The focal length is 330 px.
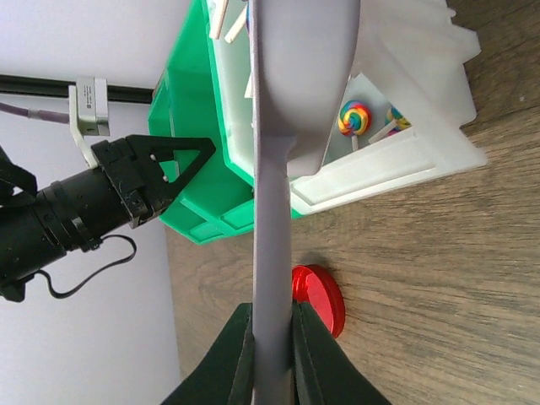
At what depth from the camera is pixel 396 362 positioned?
0.208 metres

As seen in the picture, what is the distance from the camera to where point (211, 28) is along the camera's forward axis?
20.7cm

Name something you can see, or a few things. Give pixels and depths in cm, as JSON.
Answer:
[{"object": "grey scoop", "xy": [274, 169], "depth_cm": 8.9}, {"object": "white bin", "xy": [396, 160], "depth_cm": 15.0}]

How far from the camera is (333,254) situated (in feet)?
0.828

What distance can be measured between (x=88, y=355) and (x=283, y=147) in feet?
2.573

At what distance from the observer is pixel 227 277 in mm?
441

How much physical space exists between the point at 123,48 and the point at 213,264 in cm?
45.2

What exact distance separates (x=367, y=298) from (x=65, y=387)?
2.359 ft

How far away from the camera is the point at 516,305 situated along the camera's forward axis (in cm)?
14.7

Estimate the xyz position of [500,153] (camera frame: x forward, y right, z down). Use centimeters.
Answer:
(14.8, 10.6, -2.2)

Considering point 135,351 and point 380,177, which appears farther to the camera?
point 135,351

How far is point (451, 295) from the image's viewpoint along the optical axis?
6.80 inches

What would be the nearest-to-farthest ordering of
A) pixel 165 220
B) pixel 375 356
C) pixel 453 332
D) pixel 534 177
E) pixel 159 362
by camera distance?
pixel 534 177
pixel 453 332
pixel 375 356
pixel 165 220
pixel 159 362

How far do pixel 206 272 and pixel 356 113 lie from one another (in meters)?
0.380

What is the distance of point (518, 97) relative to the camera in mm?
140

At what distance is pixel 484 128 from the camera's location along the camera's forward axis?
0.501 ft

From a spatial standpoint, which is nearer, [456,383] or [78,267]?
[456,383]

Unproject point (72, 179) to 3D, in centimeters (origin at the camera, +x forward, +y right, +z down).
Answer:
(26.6, -16.0, -1.9)
